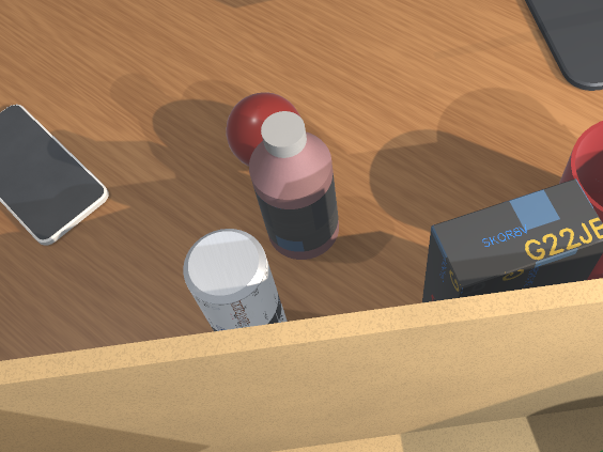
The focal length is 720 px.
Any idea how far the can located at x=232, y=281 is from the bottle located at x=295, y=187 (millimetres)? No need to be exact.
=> 96 mm
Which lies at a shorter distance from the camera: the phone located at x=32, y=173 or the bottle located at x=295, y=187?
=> the bottle
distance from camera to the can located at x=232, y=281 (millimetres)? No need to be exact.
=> 446 mm
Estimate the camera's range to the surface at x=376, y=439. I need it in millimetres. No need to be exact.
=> 518 mm
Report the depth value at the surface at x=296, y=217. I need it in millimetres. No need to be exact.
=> 535 mm
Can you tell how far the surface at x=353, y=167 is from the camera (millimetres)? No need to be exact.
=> 637 mm
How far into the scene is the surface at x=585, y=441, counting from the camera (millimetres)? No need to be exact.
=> 502 mm
